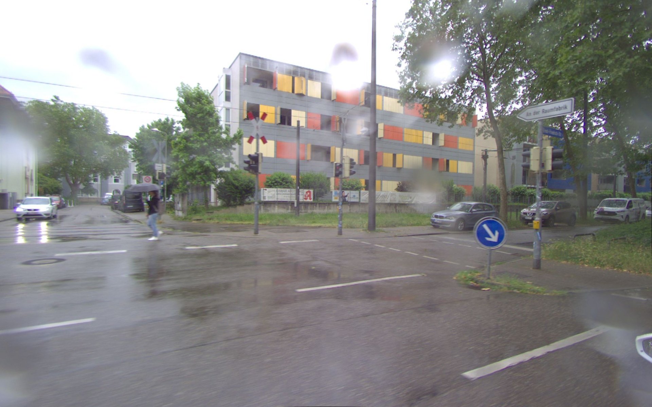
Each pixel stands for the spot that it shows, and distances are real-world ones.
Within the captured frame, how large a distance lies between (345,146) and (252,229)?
2013cm

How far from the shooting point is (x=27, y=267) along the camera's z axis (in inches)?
262

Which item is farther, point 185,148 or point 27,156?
point 27,156

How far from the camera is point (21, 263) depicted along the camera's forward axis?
23.3ft

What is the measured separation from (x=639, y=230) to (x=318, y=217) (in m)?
15.2

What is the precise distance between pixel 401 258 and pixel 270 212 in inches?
581

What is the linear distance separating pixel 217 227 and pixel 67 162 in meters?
70.9

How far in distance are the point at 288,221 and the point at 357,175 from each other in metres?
16.0

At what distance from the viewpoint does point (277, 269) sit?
28.8 metres

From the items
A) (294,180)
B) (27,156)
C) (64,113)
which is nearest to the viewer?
(294,180)

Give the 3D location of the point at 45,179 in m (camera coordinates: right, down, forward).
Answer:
(-49.26, -4.42, 58.14)

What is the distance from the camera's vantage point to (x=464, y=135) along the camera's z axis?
40.7 metres

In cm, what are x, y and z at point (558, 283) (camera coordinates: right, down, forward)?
(453, 147, 659)

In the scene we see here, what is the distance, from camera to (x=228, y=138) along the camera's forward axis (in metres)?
23.3

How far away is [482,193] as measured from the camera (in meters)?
33.1

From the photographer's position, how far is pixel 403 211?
94.2 ft

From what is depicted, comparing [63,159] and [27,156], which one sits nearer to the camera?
[27,156]

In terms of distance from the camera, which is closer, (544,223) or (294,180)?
(544,223)

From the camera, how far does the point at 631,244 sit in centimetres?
1094

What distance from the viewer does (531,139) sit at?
8579 mm

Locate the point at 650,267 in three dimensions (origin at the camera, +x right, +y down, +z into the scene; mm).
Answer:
(7962, 1451, 8256)

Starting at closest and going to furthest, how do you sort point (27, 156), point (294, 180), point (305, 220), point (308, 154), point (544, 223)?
point (544, 223) → point (305, 220) → point (294, 180) → point (308, 154) → point (27, 156)

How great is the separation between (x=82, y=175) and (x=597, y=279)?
9138 centimetres
